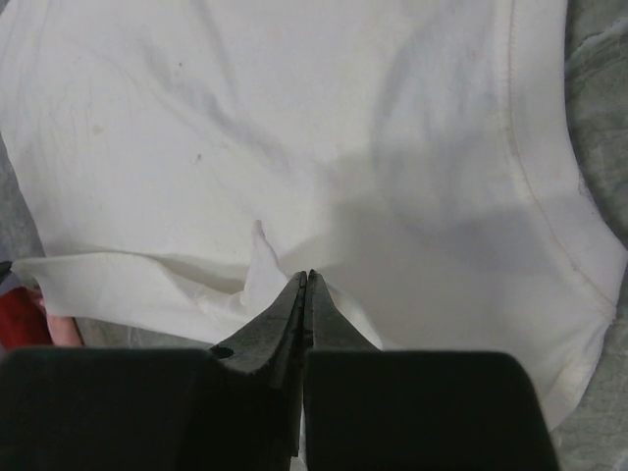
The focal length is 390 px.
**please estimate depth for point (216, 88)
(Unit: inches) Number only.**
11.3

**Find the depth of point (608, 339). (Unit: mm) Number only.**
189

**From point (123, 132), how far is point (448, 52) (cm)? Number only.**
31.4

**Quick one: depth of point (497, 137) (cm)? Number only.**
19.1

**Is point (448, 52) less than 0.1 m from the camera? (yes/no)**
no

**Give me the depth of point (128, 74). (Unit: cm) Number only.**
34.0

